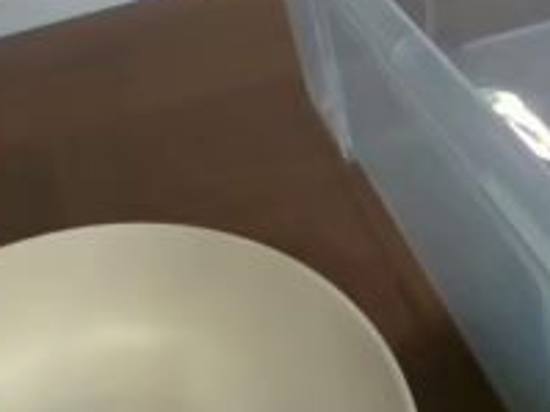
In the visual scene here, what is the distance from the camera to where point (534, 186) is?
181 millimetres

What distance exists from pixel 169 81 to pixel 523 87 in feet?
0.624

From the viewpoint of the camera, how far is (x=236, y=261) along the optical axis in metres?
0.311

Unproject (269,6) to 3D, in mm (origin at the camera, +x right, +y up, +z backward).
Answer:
(-4, 127, -569)

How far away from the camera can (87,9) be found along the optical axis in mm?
599

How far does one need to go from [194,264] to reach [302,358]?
0.170 ft

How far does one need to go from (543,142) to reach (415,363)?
13.4 cm

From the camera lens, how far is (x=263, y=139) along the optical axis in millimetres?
453

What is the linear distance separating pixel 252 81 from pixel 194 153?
7.1 cm

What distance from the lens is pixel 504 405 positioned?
310mm

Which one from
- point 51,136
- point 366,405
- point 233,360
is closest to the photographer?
point 366,405

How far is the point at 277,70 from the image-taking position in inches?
19.80

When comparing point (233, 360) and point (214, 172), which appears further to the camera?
point (214, 172)

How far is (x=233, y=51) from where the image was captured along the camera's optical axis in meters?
0.528

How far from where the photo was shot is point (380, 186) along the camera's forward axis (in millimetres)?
379

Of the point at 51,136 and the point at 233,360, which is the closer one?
the point at 233,360

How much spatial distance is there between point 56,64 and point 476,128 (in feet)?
1.323

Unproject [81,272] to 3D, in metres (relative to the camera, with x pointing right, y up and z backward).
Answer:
(-0.072, -0.024, -0.328)

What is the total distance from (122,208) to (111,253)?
0.096 m

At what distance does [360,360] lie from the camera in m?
0.273

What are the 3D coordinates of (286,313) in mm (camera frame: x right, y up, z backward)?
(2, -34, -299)

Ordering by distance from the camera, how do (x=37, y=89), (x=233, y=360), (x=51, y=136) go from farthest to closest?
(x=37, y=89) → (x=51, y=136) → (x=233, y=360)

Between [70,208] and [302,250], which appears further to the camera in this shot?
[70,208]
